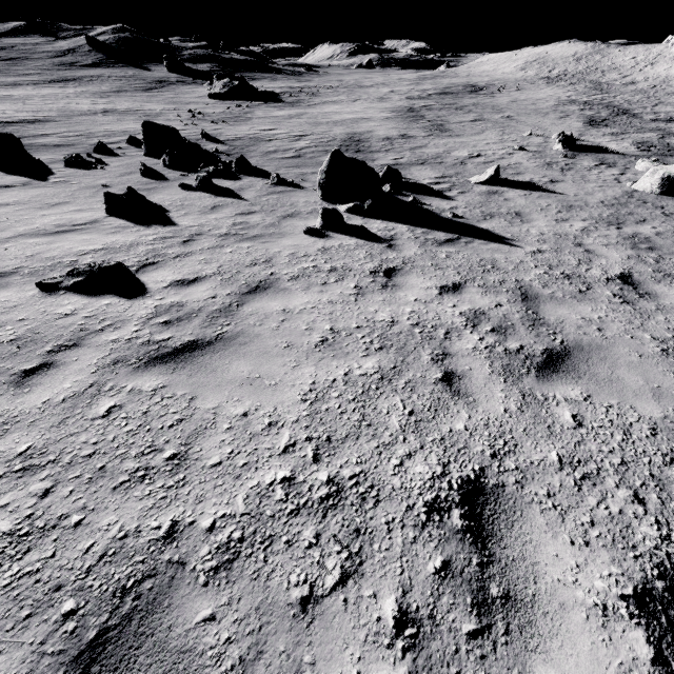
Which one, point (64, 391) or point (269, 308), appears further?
point (269, 308)

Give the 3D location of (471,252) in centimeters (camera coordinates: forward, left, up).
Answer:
(673, -268, 169)

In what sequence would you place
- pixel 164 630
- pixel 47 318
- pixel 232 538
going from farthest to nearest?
pixel 47 318
pixel 232 538
pixel 164 630

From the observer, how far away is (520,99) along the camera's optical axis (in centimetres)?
3728

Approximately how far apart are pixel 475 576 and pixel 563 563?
22.5 inches

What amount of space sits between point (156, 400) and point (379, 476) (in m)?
2.06

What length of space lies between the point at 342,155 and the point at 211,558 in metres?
9.31

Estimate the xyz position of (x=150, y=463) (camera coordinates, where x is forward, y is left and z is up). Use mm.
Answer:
(2490, 1381, -938)

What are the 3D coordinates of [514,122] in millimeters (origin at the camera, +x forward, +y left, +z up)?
(24656, -12983, 15680)

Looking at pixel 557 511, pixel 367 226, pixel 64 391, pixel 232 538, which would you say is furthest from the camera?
pixel 367 226

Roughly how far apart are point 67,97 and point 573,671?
169 ft

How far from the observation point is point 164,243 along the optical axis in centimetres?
662

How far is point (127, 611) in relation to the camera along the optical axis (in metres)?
1.76

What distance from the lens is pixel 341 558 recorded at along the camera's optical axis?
201 cm

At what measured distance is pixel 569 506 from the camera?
7.70ft

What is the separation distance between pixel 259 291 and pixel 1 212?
8.10 m

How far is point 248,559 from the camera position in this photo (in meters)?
1.98

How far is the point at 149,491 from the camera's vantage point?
2.31 meters

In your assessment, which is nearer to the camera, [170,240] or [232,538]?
[232,538]

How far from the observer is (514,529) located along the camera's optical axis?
86.5 inches

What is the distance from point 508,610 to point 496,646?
0.19 m

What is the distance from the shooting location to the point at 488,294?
519cm

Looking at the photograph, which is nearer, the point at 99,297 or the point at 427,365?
the point at 427,365
